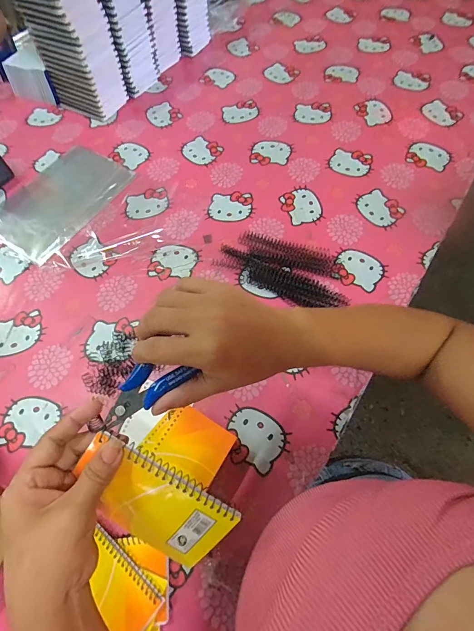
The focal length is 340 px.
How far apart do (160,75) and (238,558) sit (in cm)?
99.6

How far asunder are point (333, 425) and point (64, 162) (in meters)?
0.721

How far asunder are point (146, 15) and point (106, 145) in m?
0.285

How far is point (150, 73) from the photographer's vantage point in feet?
2.631

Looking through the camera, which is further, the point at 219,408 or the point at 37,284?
the point at 37,284

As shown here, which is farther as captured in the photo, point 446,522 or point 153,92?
point 153,92

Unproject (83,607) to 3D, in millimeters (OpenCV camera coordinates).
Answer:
(-105, 200, 230)

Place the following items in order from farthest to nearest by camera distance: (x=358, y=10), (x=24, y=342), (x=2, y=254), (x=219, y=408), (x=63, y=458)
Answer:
(x=358, y=10) → (x=2, y=254) → (x=24, y=342) → (x=219, y=408) → (x=63, y=458)

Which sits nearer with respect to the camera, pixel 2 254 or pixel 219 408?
pixel 219 408

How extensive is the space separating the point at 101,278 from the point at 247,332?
40.9 centimetres

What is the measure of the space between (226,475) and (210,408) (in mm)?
88

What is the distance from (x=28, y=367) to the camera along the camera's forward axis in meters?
0.503

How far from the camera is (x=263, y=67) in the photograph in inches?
33.25

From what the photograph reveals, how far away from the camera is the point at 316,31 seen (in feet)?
2.971

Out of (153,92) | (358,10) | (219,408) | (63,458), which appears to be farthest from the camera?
(358,10)

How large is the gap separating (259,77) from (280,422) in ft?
2.656

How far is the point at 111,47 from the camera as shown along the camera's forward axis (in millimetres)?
688

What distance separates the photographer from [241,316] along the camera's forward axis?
9.87 inches

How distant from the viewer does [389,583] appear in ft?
0.601

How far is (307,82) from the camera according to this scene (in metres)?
0.800

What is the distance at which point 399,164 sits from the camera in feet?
2.187

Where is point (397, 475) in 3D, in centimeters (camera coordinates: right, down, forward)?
(20.0, 20.0, 42.0)

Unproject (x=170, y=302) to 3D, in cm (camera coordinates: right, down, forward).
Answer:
(-5.0, -1.0, 25.0)
